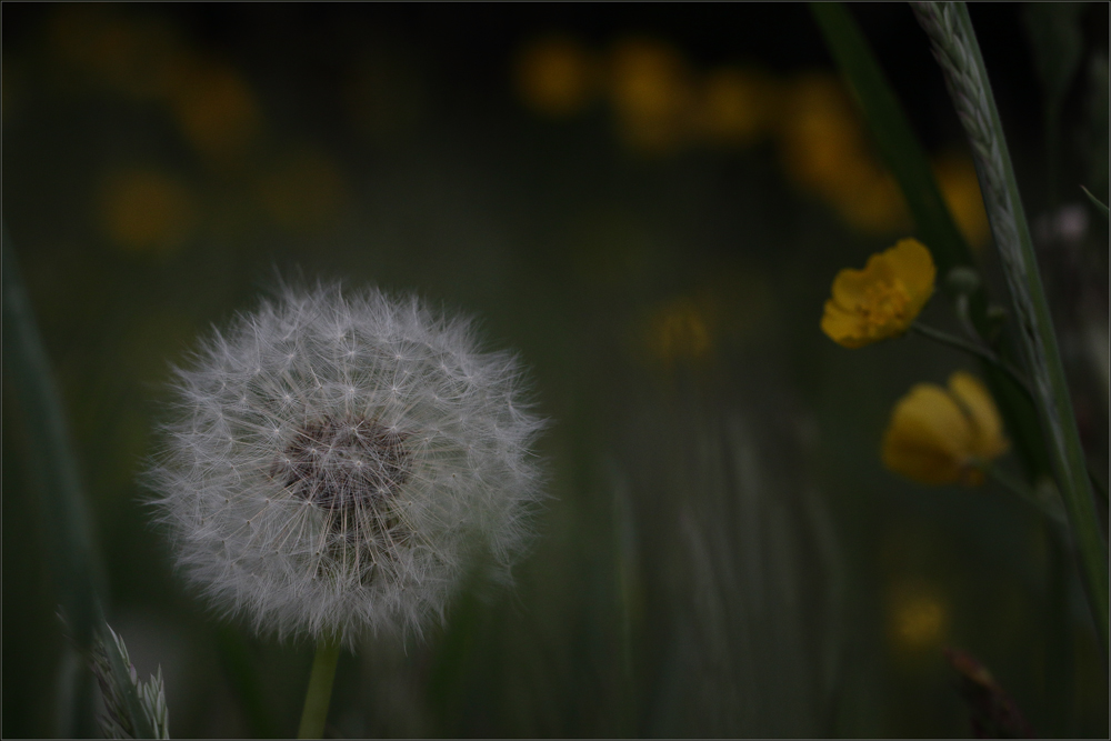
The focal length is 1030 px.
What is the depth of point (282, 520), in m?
0.117
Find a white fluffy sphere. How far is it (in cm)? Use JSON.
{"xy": [346, 462], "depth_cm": 11.4}
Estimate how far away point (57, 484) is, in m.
0.082
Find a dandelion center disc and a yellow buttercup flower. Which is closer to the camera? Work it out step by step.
Dandelion center disc: at (344, 464), depth ≈ 11.5 cm
Yellow buttercup flower: at (944, 432), depth ≈ 13.8 cm
Compare the depths: 11.5 < 13.8
Closer to the camera: dandelion center disc
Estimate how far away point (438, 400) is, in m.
0.126
